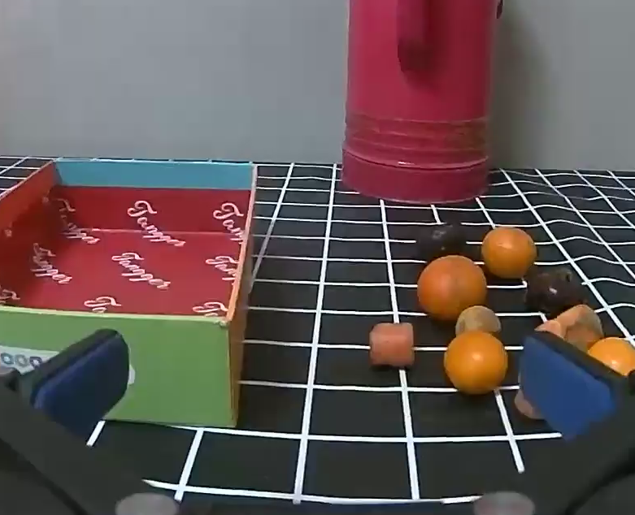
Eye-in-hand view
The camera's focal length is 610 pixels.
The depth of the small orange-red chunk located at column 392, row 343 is 30.1 cm.
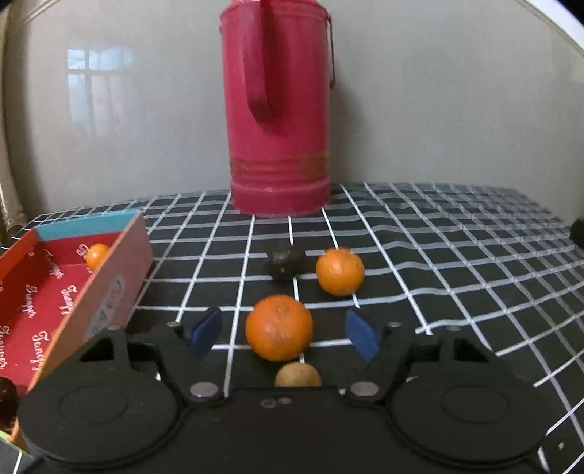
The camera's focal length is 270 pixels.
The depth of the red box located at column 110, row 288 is 16.4 cm.
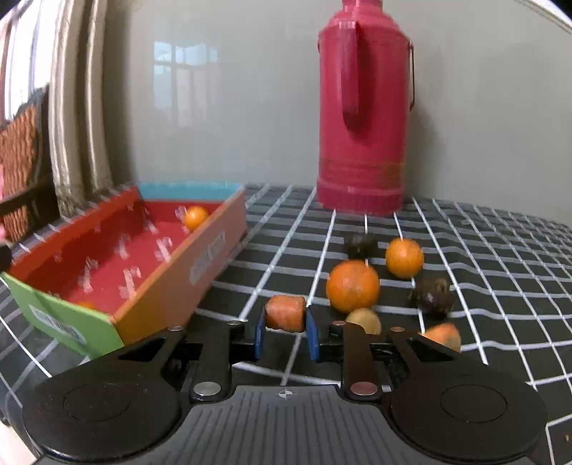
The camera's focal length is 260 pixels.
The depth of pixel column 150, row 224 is 34.6 cm.
